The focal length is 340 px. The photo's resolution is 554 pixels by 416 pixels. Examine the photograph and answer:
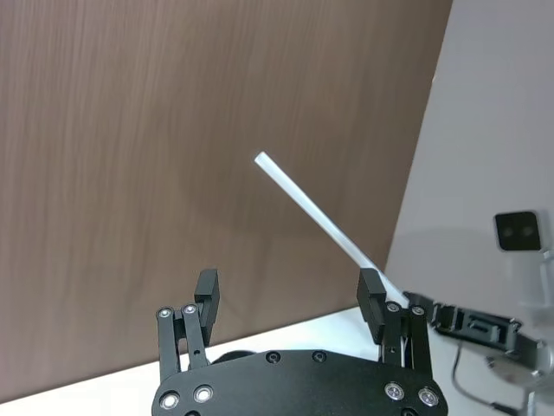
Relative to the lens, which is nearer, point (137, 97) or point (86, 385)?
point (137, 97)

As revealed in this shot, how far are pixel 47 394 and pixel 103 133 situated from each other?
30.8 centimetres

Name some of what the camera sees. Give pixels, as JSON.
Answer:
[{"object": "straw", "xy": [320, 221]}]

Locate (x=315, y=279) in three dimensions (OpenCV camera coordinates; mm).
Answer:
(77, 136, 690)

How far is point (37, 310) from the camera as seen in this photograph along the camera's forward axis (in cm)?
36.3

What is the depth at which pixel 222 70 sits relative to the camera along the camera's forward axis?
430 millimetres

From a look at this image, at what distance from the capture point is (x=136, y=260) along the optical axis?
421 millimetres

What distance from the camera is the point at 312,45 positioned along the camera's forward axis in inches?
20.28

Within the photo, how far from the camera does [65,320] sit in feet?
1.26

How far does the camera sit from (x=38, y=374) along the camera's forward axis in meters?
0.38

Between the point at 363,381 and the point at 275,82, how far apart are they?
1.494 ft

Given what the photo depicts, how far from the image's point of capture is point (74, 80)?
327 mm

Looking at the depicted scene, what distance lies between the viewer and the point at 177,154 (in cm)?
41.9

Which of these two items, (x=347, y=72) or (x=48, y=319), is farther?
(x=347, y=72)

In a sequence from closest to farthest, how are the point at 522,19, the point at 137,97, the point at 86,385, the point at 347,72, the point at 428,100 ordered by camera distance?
the point at 137,97
the point at 86,385
the point at 347,72
the point at 522,19
the point at 428,100

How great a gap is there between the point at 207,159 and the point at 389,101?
43.3cm

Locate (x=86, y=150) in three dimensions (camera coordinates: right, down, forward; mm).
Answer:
(-198, -64, 351)

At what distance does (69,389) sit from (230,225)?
28.1 cm
